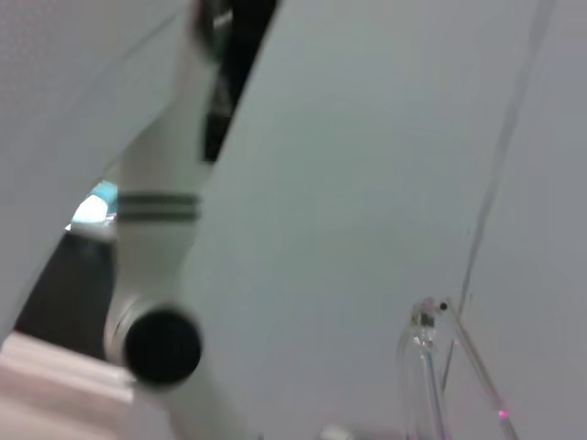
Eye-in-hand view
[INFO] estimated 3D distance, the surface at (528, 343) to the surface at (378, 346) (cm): 18.6
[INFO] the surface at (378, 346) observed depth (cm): 71.0
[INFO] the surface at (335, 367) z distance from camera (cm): 70.9
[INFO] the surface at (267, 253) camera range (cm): 74.9
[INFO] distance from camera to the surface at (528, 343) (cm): 69.9
